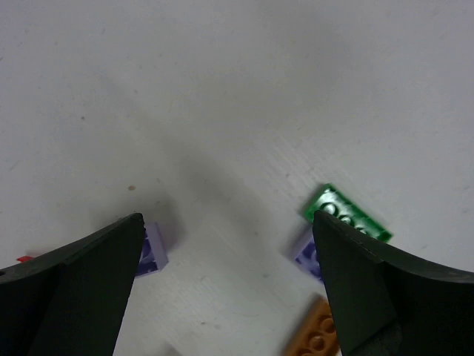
Question: To slide the green brick located at (329, 199) away from the centre of the photo, which side of it should I push, right or left?
(A) right (B) left
Answer: B

Question: Choose false or true: the green brick located at (329, 199) is to the left of the purple brick located at (153, 259).
(A) false (B) true
Answer: A

Question: Should a planner that only sees the left half of the picture be able to grasp the purple brick located at (153, 259)?
(A) yes (B) no
Answer: A

